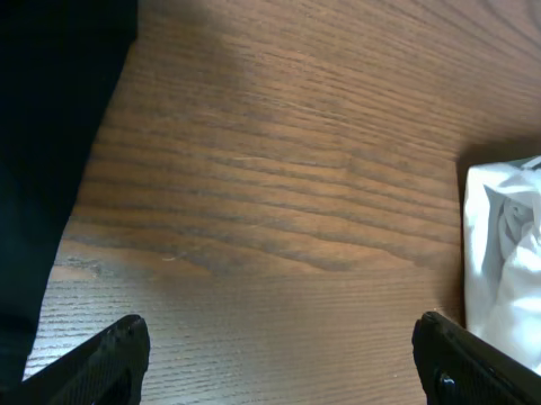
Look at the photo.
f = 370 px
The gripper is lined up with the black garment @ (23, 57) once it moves 11.9 centimetres to the left and 5.9 centimetres up.
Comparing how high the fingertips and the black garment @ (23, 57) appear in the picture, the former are lower.
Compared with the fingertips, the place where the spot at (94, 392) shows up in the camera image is lower.
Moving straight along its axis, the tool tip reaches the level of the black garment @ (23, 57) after 10.8 centimetres.
